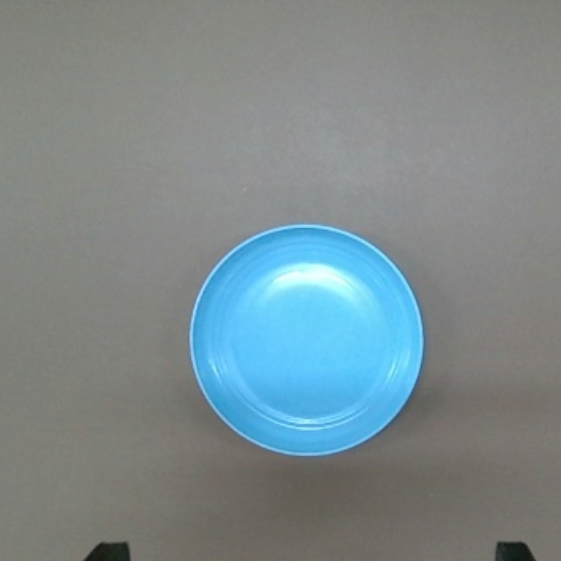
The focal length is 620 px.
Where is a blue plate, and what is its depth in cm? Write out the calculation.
Location: (308, 327)
Edge pixels: (224, 258), (388, 421)
Size in pixels = sqrt((388 - 224)^2 + (421 - 258)^2) = 231 px
Real size ≈ 19.7 cm
Depth = focal length * real size / size in pixels = 620 * 19.7 / 231 = 52.9 cm
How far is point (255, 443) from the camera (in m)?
0.535
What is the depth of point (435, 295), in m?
0.542
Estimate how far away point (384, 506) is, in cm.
56.1
